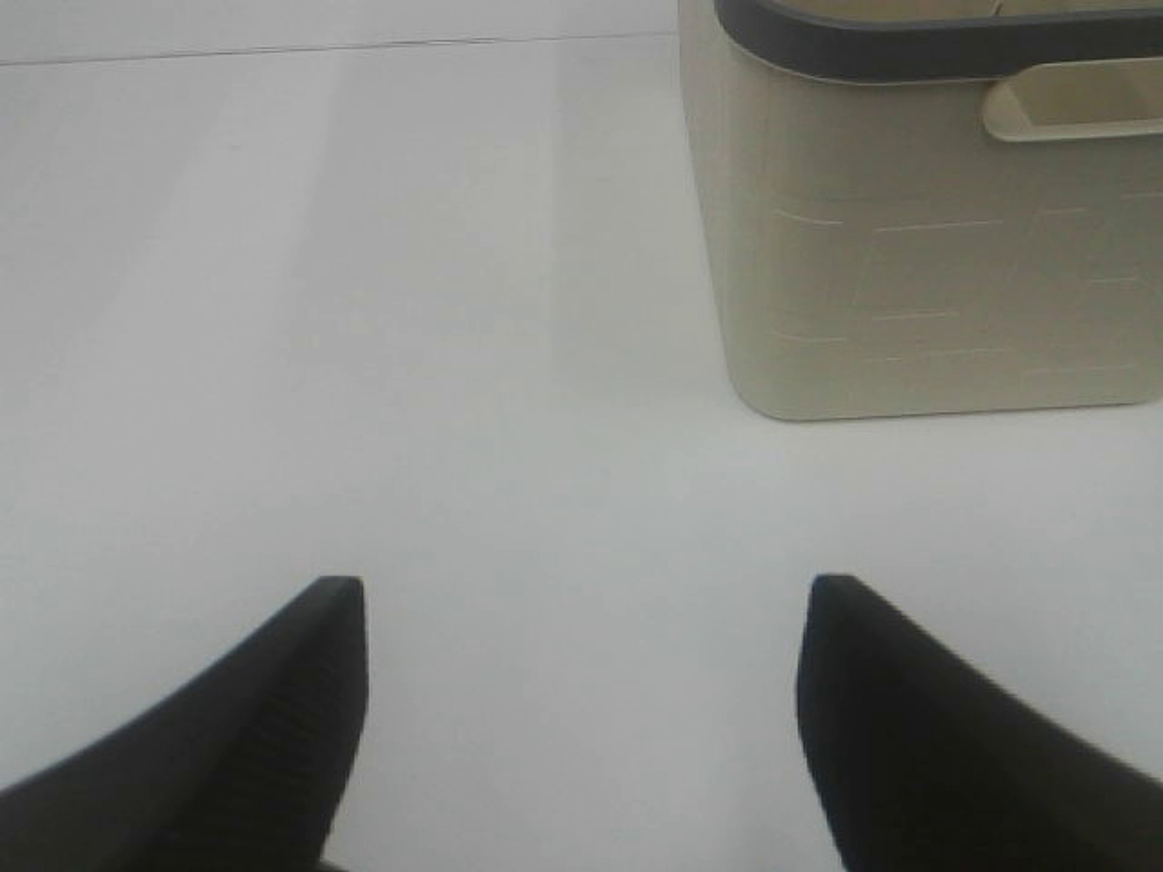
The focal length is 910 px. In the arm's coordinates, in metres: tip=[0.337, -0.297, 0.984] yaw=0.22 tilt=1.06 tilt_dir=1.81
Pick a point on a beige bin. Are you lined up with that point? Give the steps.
Beige bin: pixel (927, 238)
Spot straight below the gripper: below the image
Gap right in the image ~ 0.132 m
Gap up in the image ~ 0.220 m
Image right, in the arm's axes = (cos(yaw), sin(yaw)) = (cos(0.22), sin(0.22)) = (0.976, 0.218)
Image up, in the arm's axes = (-sin(yaw), cos(yaw)) = (-0.218, 0.976)
Move = gap right * image right + gap up * image up = 0.132 * (0.976, 0.218) + 0.220 * (-0.218, 0.976) = (0.081, 0.243) m
Target = tip + move = (0.337, -0.297) + (0.081, 0.243) = (0.418, -0.054) m
Length of the move = sqrt(0.081**2 + 0.243**2) = 0.256 m
Lined up (within 0.02 m)? 0.256 >= 0.02, so no
